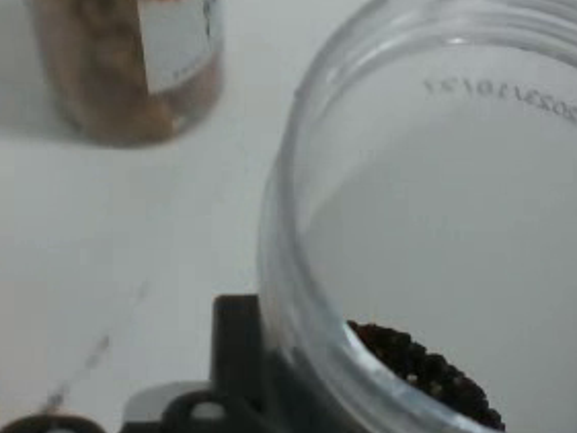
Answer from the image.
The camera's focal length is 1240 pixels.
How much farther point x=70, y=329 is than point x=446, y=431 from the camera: 23.3 cm.
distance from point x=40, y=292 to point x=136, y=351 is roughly 3.9 cm
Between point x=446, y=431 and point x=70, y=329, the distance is 24.9 cm.
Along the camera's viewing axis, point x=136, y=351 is 38.4 cm out.
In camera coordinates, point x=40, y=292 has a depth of 39.5 cm.
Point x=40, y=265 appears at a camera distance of 40.0 cm.
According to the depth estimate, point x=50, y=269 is 39.9 cm from the camera.
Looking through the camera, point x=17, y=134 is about 42.7 cm away.
